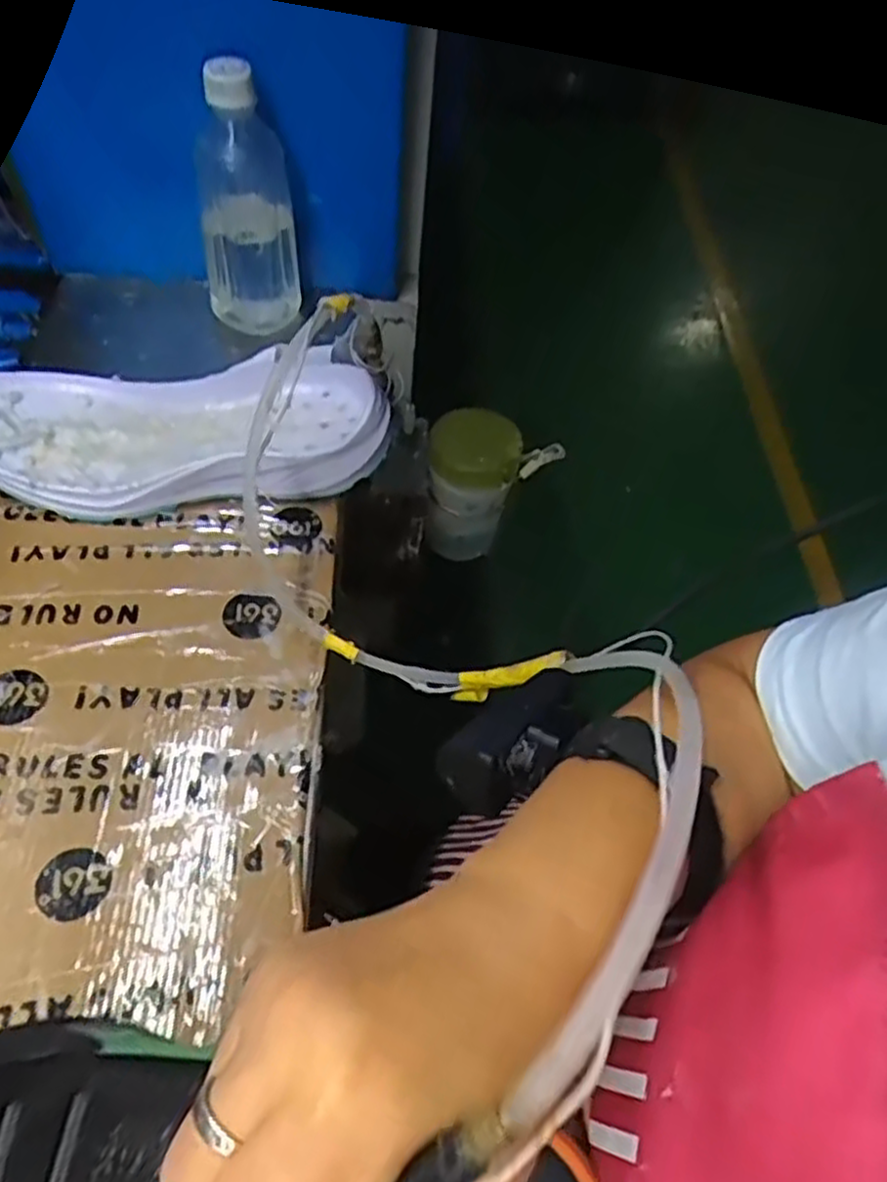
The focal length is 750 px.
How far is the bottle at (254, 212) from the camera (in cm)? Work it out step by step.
Edge pixels: (229, 56), (260, 336)
Real size ≈ 20.0 cm
Size in the image = sqrt((260 - 229)^2 + (336 - 56)^2) = 282 px
Distance = focal length * real size / size in the image = 750 * 20.0 / 282 = 53.2 cm
